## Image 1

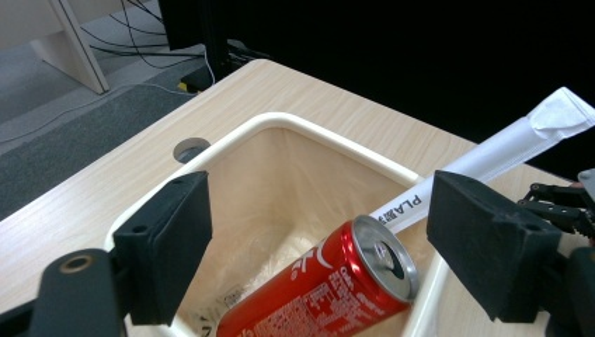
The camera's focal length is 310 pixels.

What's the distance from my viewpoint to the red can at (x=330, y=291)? 16.2 cm
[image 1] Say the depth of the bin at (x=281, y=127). 23.6 cm
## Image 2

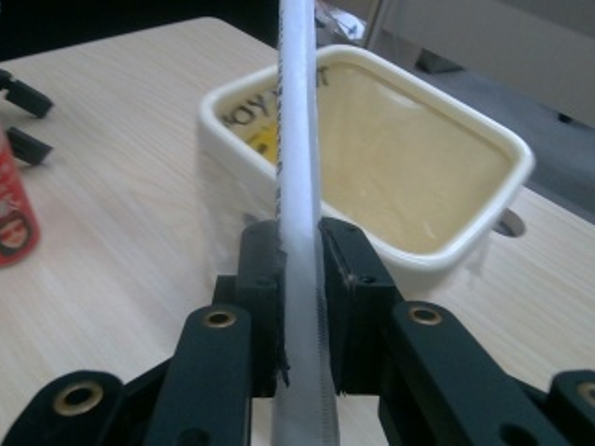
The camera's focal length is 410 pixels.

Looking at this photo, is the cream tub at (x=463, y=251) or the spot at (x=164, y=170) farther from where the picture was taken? the spot at (x=164, y=170)
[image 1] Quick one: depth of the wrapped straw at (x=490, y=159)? 16.3 cm
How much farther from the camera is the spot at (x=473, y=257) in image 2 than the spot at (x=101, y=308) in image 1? 35.0 cm
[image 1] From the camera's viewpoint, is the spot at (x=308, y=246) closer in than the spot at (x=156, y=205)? no
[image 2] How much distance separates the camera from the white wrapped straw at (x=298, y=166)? 11.6 cm
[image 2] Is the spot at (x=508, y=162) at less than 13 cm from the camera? no
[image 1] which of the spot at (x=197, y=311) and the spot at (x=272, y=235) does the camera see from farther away the spot at (x=272, y=235)
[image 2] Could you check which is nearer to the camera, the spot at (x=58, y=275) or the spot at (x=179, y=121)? the spot at (x=58, y=275)
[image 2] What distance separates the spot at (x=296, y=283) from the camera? 9.1 cm
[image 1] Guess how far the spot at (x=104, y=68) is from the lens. 176.7 cm
